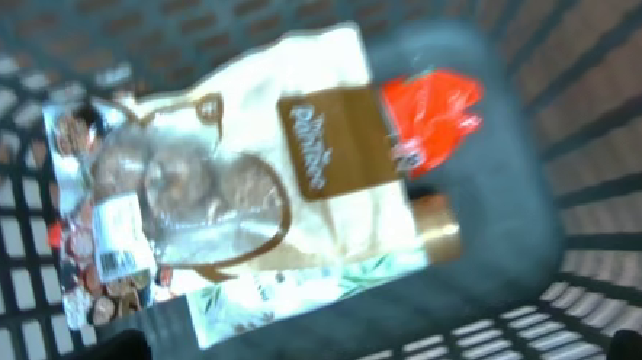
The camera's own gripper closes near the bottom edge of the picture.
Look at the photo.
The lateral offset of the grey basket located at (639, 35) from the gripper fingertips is 0.123 metres right.
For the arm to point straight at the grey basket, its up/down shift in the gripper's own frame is 0.042 metres up.
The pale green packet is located 0.265 metres from the end effector's fingertips.
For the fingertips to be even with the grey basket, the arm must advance 0.150 metres.
